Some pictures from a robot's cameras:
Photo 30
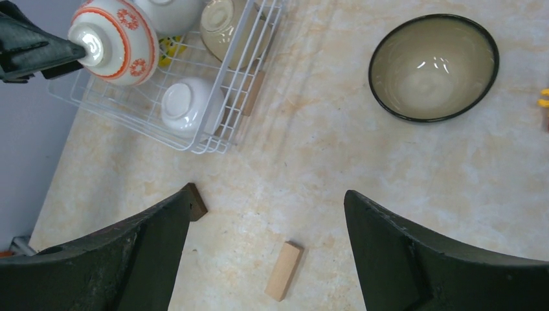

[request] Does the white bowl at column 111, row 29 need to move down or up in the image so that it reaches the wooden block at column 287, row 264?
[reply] Down
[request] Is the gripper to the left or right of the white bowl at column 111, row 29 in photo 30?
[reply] Right
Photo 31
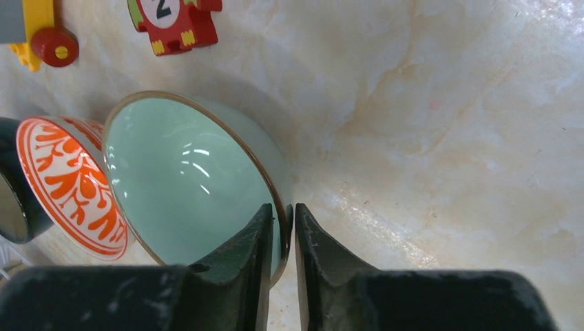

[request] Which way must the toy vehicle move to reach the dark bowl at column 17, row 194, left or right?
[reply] Left
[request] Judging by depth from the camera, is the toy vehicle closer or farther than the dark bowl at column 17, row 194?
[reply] Closer
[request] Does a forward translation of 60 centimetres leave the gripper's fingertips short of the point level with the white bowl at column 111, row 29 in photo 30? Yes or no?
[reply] No
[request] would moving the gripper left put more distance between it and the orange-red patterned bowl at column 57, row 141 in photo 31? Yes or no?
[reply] No
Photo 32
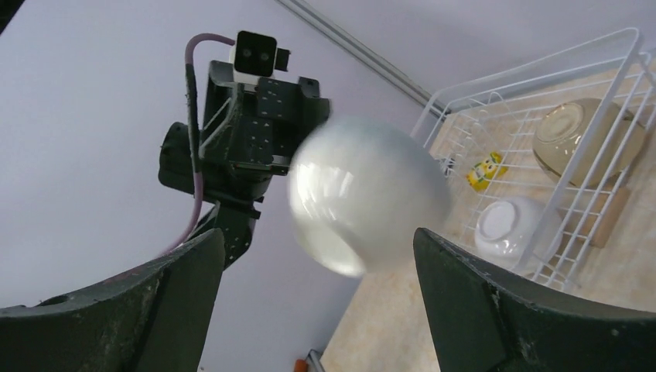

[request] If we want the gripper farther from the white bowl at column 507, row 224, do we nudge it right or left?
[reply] Left
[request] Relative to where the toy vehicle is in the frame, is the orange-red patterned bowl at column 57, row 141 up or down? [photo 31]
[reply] Down
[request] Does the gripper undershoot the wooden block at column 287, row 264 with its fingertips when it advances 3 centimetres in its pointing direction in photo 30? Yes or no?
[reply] Yes
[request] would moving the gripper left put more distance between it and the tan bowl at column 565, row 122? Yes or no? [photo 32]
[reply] Yes
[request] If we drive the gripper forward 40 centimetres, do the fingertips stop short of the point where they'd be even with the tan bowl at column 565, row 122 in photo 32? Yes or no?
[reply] No
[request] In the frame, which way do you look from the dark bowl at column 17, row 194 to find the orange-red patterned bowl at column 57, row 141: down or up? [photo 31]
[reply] Up
